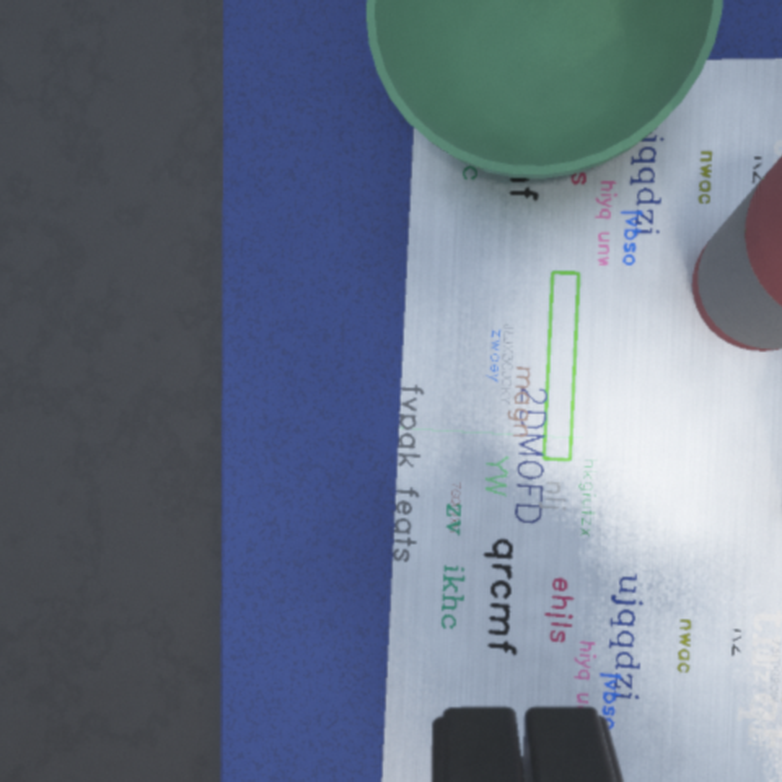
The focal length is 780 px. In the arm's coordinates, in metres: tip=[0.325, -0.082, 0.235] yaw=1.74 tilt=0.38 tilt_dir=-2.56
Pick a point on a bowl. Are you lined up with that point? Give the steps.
Bowl: at (540, 75)
Spot straight below the gripper: (550, 530)
Gap right in the picture ≈ -0.005 m
Gap up in the picture ≈ 0.181 m
Picture right, in the arm's axes = (cos(yaw), sin(yaw)) = (cos(1.74), sin(1.74)) = (-0.168, 0.986)
Picture up, in the arm's axes = (-sin(yaw), cos(yaw)) = (-0.986, -0.168)
Move = gap right × picture right + gap up × picture up = -0.005 × (-0.168, 0.986) + 0.181 × (-0.986, -0.168) = (-0.178, -0.035) m
Target = tip + move = (0.325, -0.082) + (-0.178, -0.035) = (0.147, -0.117) m
Length of the move = √((-0.178)² + (-0.035)²) = 0.181 m
Lined up (within 0.02 m)? 0.181 ≥ 0.02, so no
